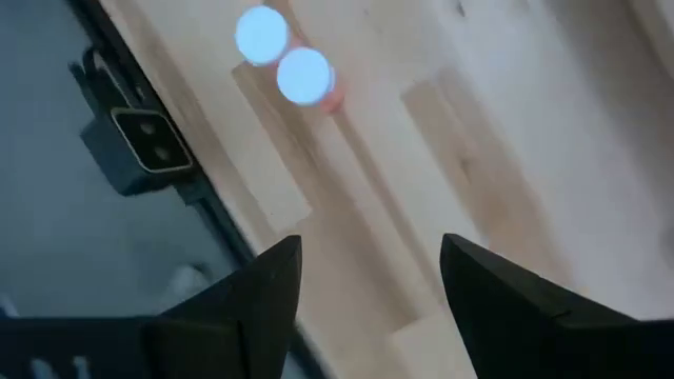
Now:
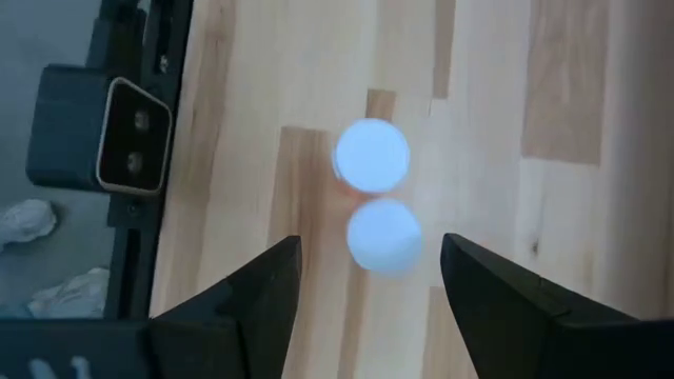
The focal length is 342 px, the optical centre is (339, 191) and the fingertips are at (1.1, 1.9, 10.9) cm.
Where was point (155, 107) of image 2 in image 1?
[150, 117]
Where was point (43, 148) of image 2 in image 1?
[114, 175]
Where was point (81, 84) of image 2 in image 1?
[100, 129]
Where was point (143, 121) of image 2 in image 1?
[150, 129]
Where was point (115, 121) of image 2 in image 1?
[131, 135]
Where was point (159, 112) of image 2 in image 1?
[154, 118]
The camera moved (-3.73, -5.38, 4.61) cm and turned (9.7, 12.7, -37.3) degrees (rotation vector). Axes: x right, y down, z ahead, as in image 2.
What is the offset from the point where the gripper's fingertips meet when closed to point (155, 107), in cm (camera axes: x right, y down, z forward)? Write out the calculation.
Same point in image 1: (150, 117)
Lens distortion: small
With the camera's turn undone = (150, 117) rotated by (-9.7, -12.7, 37.3) degrees = (133, 35)
Parallax in y = 35 - 107 = -72 px
Pixels from centre = 35 - 191 = -156 px
Depth = (focal length * move down - pixels from centre * move ahead) / parallax = (342 * (-5.38) - (-156) * 4.61) / (-72) = (-1839.96 - (-719.16)) / (-72) = -1120.8 / (-72) = 15.6 cm
Right of the camera = (x - centre x) * depth / focal length = (155 - 339) * 15.6 / 342 = -8.4 cm
Down from the camera = (y - centre y) * depth / focal length = (107 - 191) * 15.6 / 342 = -3.8 cm
From the fingertips = (right, down, depth) - fingertips = (-8.4, -3.8, 15.6) - (1.1, 1.9, 10.9) = (-9.5, -5.7, 4.7) cm
Between the fingers? no
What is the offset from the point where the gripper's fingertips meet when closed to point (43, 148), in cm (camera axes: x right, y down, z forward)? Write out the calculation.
Same point in image 1: (114, 175)
Lens distortion: small
With the camera's turn undone = (114, 175) rotated by (-9.7, -12.7, 37.3) degrees = (50, 52)
Parallax in y = 52 - 148 = -96 px
Pixels from centre = 52 - 191 = -139 px
Depth = (focal length * move down - pixels from centre * move ahead) / parallax = (342 * (-5.38) - (-139) * 4.61) / (-96) = (-1839.96 - (-640.79)) / (-96) = -1199.17 / (-96) = 12.5 cm
Right of the camera ~ -11.0 cm
Down from the camera ~ -1.6 cm
From the fingertips = (right, down, depth) - fingertips = (-11.0, -1.6, 12.5) - (1.1, 1.9, 10.9) = (-12.1, -3.5, 1.6) cm
Between the fingers? no
